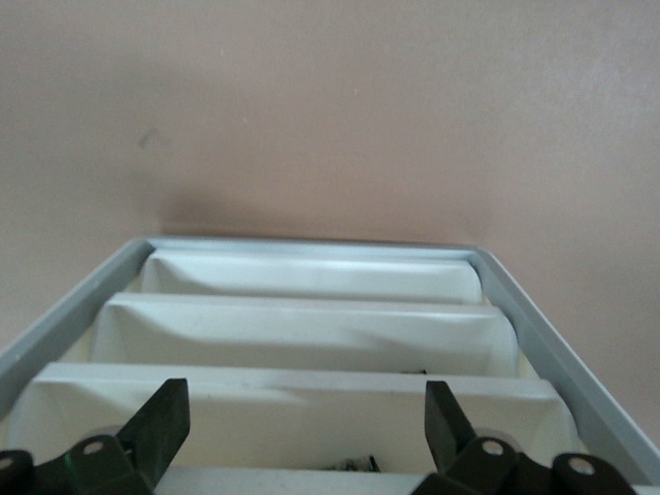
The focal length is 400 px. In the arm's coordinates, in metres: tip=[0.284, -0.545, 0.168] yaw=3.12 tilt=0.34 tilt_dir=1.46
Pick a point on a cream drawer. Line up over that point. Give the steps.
Cream drawer: pixel (300, 414)
Where the gripper would land: (325, 245)
Gap right in the picture ≈ -0.007 m
Gap up in the picture ≈ -0.028 m
Picture right, in the arm's axes = (cos(yaw), sin(yaw)) = (cos(3.12), sin(3.12)) = (-1.000, 0.022)
Picture up, in the arm's axes = (-sin(yaw), cos(yaw)) = (-0.022, -1.000)
Move = gap right * picture right + gap up * picture up = -0.007 * (-1.000, 0.022) + (-0.028) * (-0.022, -1.000) = (0.008, 0.028) m
Target = tip + move = (0.284, -0.545) + (0.008, 0.028) = (0.292, -0.517) m
Distance to move = sqrt(0.008^2 + 0.028^2) = 0.029 m
Lined up to begin with (within 0.02 m)? 0.029 >= 0.02, so no
